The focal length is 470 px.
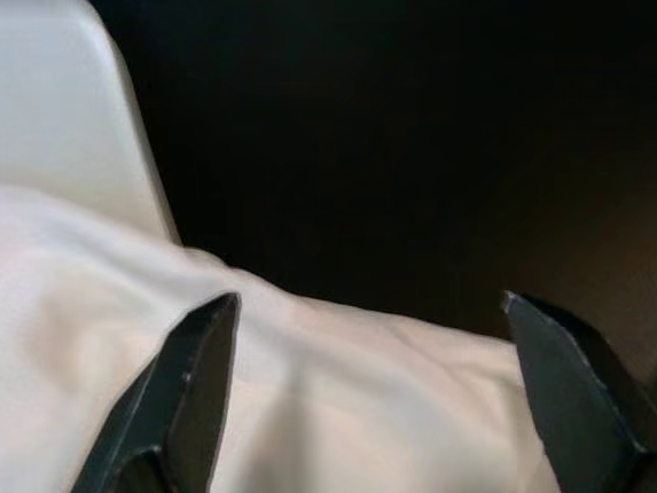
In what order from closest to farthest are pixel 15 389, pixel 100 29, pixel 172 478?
pixel 172 478, pixel 15 389, pixel 100 29

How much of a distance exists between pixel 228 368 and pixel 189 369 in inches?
0.97

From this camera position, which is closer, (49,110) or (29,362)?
(29,362)

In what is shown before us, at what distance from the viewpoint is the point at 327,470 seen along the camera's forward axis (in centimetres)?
14.0

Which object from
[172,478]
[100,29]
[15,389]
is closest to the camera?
[172,478]

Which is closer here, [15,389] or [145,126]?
[15,389]

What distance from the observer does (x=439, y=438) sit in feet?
0.46

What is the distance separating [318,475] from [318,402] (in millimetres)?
21

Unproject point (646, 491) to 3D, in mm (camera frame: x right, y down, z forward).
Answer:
(47, 36, 68)

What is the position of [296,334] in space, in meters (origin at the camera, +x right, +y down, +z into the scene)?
(-0.011, 0.030, 0.159)

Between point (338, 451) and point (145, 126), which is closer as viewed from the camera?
point (338, 451)

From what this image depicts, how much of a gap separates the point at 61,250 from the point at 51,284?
19mm

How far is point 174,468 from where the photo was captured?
71 mm

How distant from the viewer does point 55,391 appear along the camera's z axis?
5.12 inches

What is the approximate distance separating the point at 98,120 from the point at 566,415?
0.893 ft

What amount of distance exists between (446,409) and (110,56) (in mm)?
254

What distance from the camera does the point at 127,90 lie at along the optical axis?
27.1cm

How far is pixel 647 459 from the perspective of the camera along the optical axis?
6.5cm

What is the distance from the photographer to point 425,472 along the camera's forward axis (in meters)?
0.14

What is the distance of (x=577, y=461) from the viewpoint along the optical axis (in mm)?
80

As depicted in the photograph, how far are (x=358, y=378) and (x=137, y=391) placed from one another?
89mm

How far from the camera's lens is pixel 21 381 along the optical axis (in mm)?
127

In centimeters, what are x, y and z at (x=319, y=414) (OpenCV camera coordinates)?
(-0.3, 5.4, 14.8)
